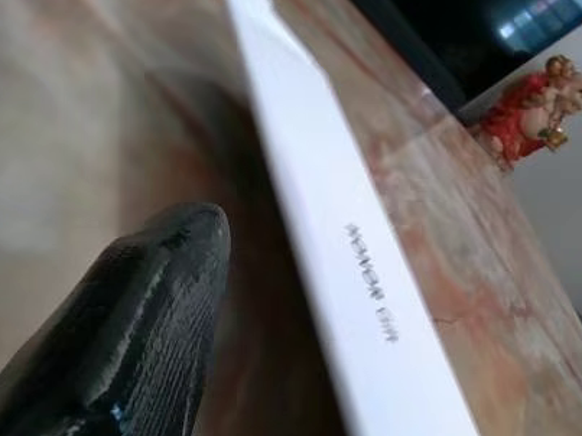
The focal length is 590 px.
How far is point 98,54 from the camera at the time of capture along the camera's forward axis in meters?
0.194

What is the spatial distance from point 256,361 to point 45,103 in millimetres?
90

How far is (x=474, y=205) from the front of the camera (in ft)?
1.817

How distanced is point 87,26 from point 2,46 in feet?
0.139

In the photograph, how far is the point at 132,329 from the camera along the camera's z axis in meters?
0.064

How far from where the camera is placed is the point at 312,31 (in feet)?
1.410

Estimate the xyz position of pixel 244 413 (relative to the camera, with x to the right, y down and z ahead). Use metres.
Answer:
(-0.012, 0.050, 0.148)

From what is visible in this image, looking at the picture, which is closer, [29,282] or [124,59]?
[29,282]

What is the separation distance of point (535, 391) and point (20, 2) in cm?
35.9

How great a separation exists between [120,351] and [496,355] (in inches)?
12.89

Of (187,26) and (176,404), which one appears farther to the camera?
(187,26)

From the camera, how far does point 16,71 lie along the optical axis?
0.160 meters

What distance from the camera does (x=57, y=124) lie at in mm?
160

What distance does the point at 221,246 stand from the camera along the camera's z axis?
9.7cm

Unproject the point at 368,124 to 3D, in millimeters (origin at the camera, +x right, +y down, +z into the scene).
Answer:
(55, -65, 409)

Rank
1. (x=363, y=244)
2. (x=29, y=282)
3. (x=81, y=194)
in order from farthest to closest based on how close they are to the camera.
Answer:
(x=363, y=244)
(x=81, y=194)
(x=29, y=282)

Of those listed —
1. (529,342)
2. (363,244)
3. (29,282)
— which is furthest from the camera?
(529,342)

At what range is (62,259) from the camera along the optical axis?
0.446 ft

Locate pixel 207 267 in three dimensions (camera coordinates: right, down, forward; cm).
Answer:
(-1.2, 0.7, 8.4)

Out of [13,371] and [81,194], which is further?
[81,194]

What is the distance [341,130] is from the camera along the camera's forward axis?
25.1 centimetres

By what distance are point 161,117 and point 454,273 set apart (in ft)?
0.789
